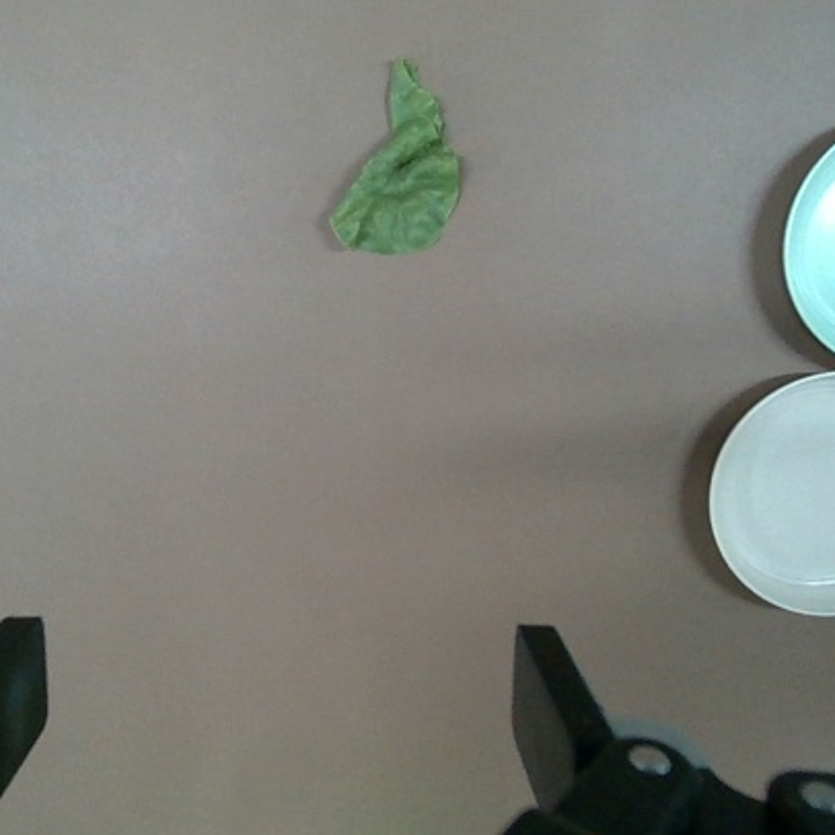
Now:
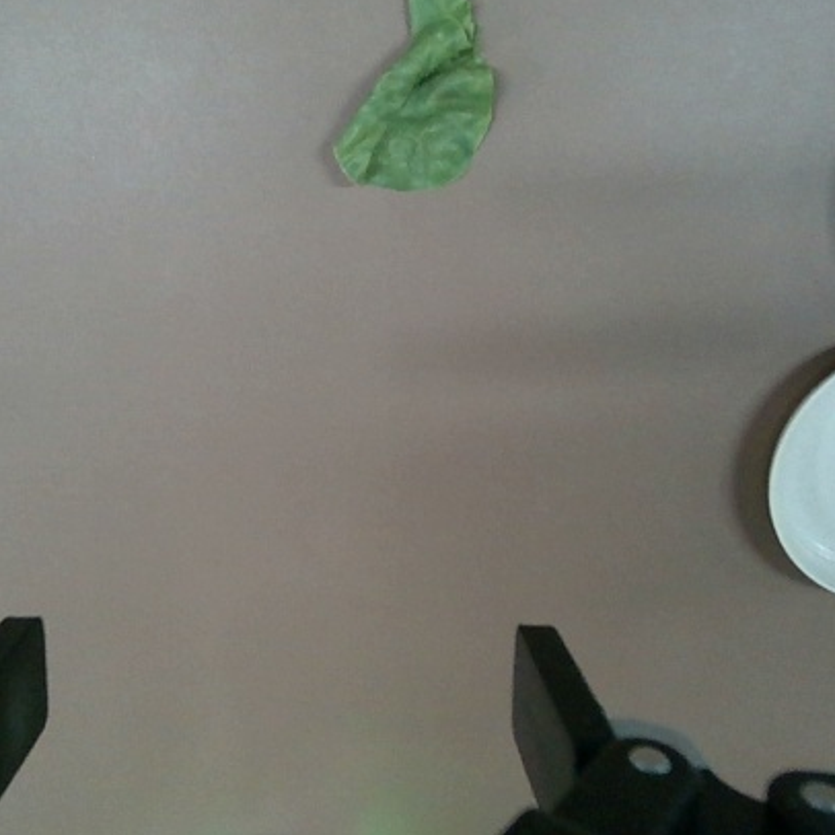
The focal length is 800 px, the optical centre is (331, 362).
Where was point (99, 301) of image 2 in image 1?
[129, 348]
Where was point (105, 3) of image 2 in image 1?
[145, 105]
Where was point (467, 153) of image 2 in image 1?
[439, 223]
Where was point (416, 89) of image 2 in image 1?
[396, 171]
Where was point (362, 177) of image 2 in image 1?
[353, 243]
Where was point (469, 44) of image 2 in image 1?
[438, 136]
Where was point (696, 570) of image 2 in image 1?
[653, 589]
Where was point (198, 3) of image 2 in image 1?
[220, 105]
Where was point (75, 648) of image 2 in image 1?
[91, 671]
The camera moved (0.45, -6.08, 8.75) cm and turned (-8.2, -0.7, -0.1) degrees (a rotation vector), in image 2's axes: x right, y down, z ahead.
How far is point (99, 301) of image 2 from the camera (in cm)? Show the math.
Match in image 1: (129, 348)
Lens distortion: small
Without the rotation = (129, 348) rotated by (8.2, 0.7, 0.1) degrees = (137, 232)
Shift in y = 232 - 301 = -69 px
Pixels from centre = 232 - 362 = -130 px
Depth = (focal length × move down - pixels from centre × move ahead) / shift = (800 × (-6.08) - (-130) × 8.75) / (-69) = (-4864 - (-1137.5)) / (-69) = -3726.5 / (-69) = 54.0 cm
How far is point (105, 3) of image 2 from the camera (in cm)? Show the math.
Match in image 1: (145, 105)
Lens distortion: small
Without the rotation = (145, 105) rotated by (8.2, 0.7, 0.1) degrees = (145, -28)
Shift in x = 145 - 105 = 40 px
Pixels from centre = 145 - 331 = -186 px
Depth = (focal length × move right - pixels from centre × move ahead) / shift = (800 × 0.45 - (-186) × 8.75) / 40 = (360 - (-1627.5)) / 40 = 1987.5 / 40 = 49.7 cm
